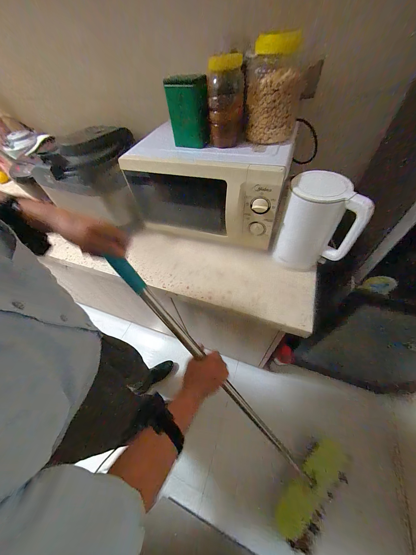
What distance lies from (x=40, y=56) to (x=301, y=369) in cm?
178.4

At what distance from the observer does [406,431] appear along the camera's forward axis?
814 mm

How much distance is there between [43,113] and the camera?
0.786m

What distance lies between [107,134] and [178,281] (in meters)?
0.668

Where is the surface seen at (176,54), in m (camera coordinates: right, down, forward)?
(-0.083, -0.581, 0.501)

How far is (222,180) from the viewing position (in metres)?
0.467

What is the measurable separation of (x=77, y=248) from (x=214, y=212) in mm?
545

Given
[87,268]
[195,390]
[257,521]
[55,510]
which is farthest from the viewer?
[257,521]

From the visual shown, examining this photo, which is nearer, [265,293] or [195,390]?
[195,390]

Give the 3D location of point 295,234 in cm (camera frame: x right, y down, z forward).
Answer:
(23.6, -11.7, 51.7)

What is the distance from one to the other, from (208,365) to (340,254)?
17.06 inches

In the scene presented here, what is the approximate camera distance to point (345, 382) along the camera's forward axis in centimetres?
99.6

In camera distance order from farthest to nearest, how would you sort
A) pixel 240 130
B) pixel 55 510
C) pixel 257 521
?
pixel 257 521
pixel 240 130
pixel 55 510

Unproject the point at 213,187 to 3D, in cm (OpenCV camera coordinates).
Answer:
(1.4, -23.9, 50.9)

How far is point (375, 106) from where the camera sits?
1.797 ft

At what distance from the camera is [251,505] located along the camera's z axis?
2.712ft

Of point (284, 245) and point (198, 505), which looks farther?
point (198, 505)

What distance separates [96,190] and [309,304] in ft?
2.464

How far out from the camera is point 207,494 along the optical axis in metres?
0.857

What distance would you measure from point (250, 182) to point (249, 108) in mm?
165

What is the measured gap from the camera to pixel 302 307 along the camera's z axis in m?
0.518

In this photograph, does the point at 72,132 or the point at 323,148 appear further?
the point at 72,132

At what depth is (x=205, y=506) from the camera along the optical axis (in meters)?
0.825
